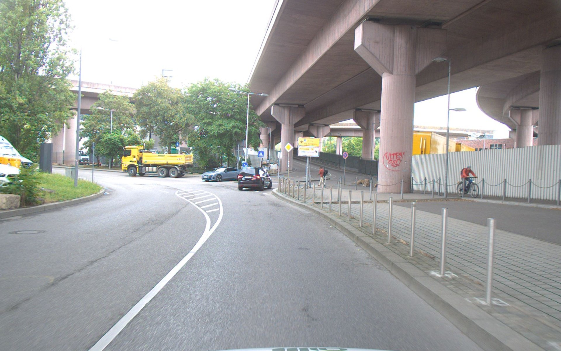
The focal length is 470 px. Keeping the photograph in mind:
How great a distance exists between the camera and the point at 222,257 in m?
8.46

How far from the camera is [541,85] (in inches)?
1279

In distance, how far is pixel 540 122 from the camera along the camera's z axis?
1275 inches

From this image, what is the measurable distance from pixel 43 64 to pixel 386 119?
126ft

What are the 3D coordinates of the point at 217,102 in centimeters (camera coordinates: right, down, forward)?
(-877, -868, 6113)

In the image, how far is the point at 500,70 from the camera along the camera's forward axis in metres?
42.3

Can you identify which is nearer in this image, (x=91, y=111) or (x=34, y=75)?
(x=34, y=75)

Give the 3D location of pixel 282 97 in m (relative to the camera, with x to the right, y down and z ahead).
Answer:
(-0.33, -10.27, 67.46)

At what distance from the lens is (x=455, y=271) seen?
6861 mm

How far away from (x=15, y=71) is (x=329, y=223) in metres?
45.1

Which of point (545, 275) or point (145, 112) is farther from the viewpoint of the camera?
point (145, 112)

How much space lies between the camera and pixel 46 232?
11446 mm

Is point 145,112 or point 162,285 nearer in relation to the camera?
point 162,285

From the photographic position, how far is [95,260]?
8150 mm

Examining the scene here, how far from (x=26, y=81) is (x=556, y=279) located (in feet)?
161

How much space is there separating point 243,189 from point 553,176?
21162 mm

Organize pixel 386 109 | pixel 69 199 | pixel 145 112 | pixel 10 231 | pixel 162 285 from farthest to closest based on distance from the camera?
1. pixel 145 112
2. pixel 386 109
3. pixel 69 199
4. pixel 10 231
5. pixel 162 285

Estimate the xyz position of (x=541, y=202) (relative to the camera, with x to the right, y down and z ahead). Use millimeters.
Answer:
(10881, 1204, 20015)

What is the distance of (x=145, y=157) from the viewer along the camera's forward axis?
54.1 meters

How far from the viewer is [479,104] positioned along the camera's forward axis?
7961cm

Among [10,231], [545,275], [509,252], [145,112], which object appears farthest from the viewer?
[145,112]

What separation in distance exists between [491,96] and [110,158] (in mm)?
57175

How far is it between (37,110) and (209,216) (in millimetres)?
38039
